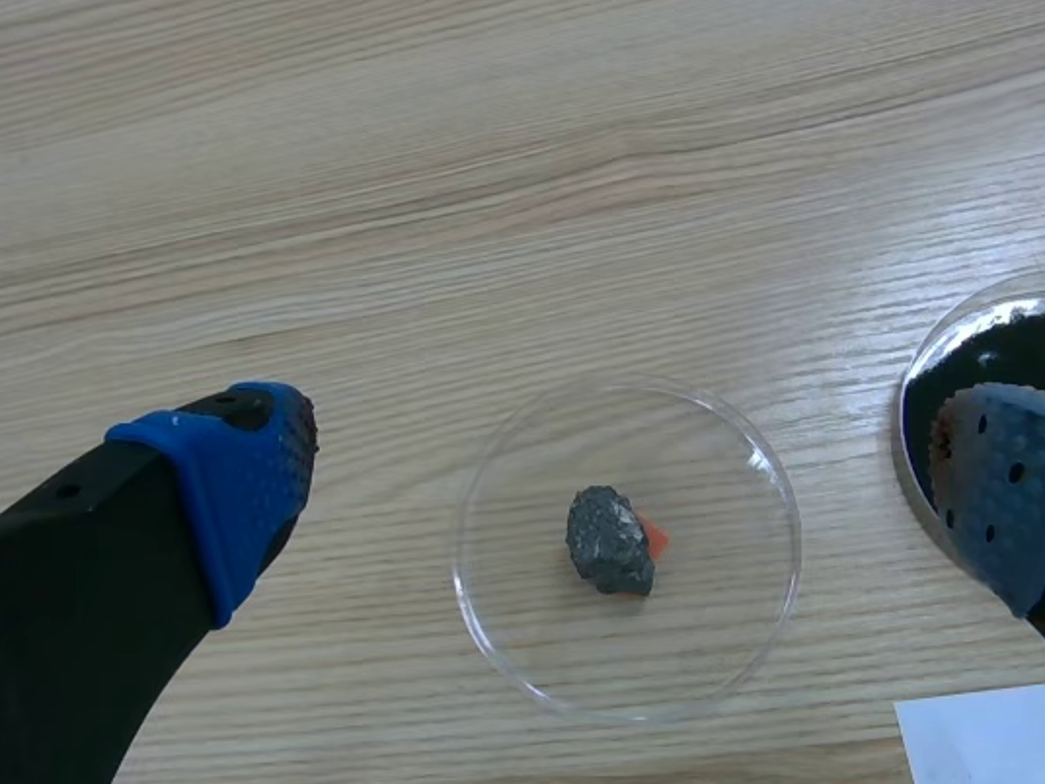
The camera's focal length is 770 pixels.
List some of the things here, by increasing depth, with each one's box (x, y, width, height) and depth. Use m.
dark gray rock: [565, 486, 90, 111], 0.188 m
clear petri dish: [454, 376, 347, 346], 0.213 m

